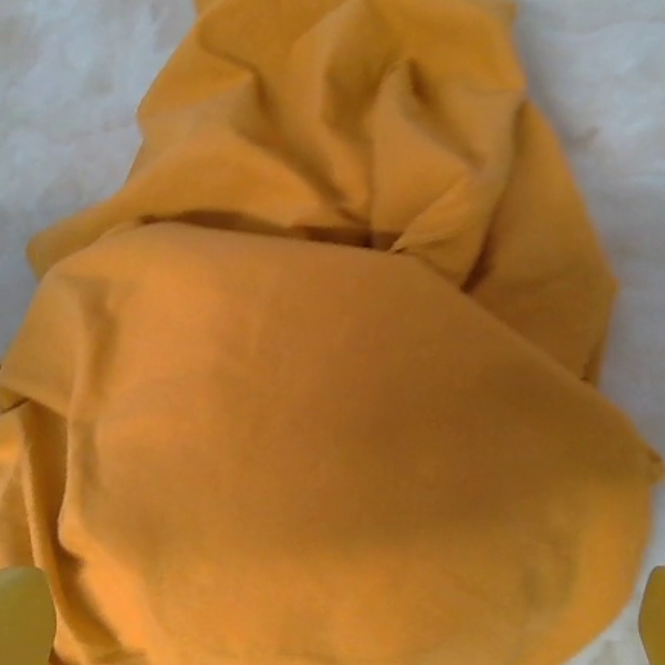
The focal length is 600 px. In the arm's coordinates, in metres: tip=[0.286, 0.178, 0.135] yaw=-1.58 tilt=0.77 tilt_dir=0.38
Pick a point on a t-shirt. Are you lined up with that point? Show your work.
T-shirt: at (314, 456)
Going straight down, the gripper lands at: (435, 567)
Offset right in the image ~ -0.031 m
Offset up in the image ~ 0.029 m
Image right, in the arm's axes = (cos(yaw), sin(yaw)) = (cos(-1.58), sin(-1.58)) = (-0.009, -1.000)
Image up, in the arm's axes = (-sin(yaw), cos(yaw)) = (1.000, -0.009)
Move = offset right * image right + offset up * image up = -0.031 * (-0.009, -1.000) + 0.029 * (1.000, -0.009) = (0.029, 0.031) m
Target = tip + move = (0.286, 0.178) + (0.029, 0.031) = (0.315, 0.209) m
Distance to move = sqrt(0.029**2 + 0.031**2) = 0.042 m
Lined up (within 0.02 m)? 0.042 >= 0.02, so no
